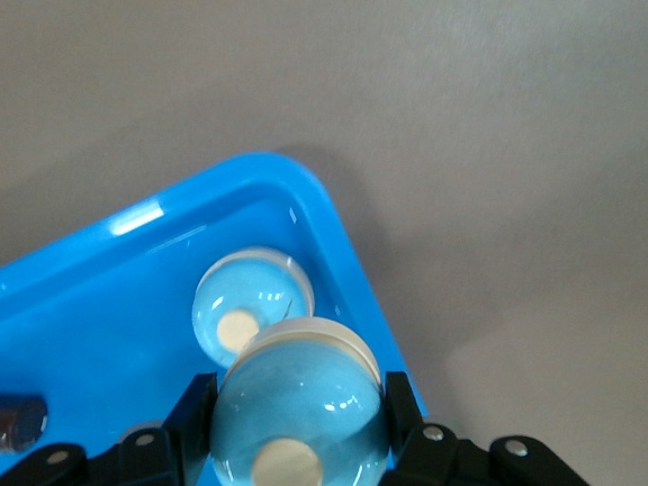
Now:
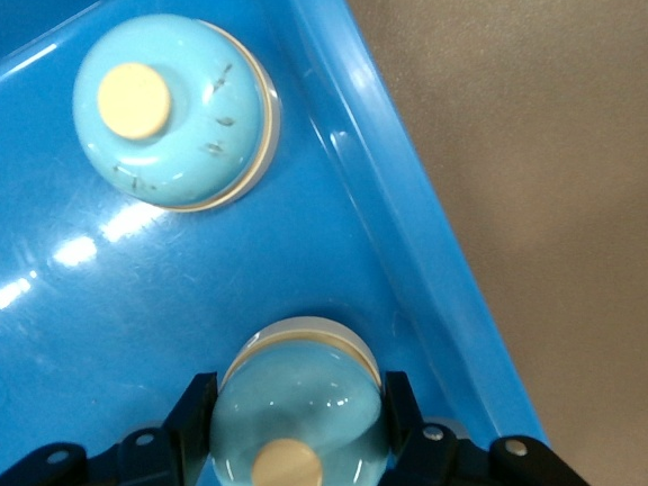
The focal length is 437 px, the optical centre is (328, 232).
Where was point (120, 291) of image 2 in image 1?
hidden
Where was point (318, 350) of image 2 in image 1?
moved
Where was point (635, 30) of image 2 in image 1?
[537, 264]
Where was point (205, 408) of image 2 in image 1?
on the gripper
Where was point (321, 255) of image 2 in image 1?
hidden
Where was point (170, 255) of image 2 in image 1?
hidden
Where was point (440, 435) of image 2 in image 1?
on the gripper
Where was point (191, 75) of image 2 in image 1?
[267, 315]
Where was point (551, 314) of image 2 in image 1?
[482, 431]
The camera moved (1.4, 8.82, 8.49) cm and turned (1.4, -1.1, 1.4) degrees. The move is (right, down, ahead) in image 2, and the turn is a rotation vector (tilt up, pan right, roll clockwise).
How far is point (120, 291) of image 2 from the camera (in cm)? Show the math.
Match in image 1: hidden, so can't triangulate
Depth ≈ 17.0 cm
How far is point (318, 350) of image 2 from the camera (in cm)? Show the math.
Match in image 1: it moved, so can't triangulate
Depth ≈ 13.4 cm
